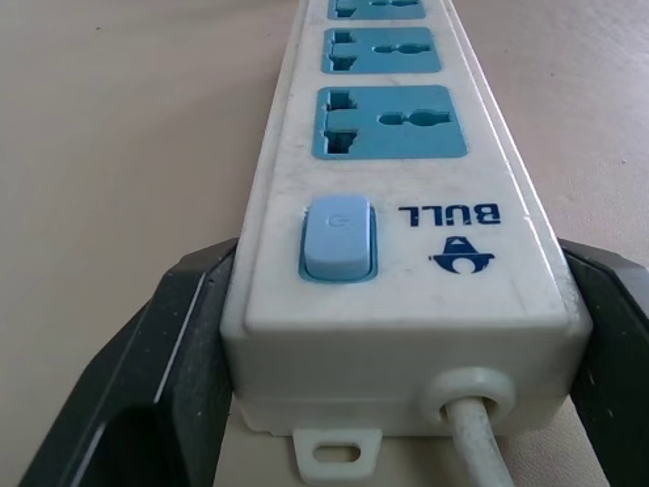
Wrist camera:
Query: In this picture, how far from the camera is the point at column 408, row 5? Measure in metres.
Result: That's 0.179 m.
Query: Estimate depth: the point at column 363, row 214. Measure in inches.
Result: 3.5 in from the camera.
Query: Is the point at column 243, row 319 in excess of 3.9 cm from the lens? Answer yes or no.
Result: yes
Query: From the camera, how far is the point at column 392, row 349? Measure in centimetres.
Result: It's roughly 7.9 cm from the lens.
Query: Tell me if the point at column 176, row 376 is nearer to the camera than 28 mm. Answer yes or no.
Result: no
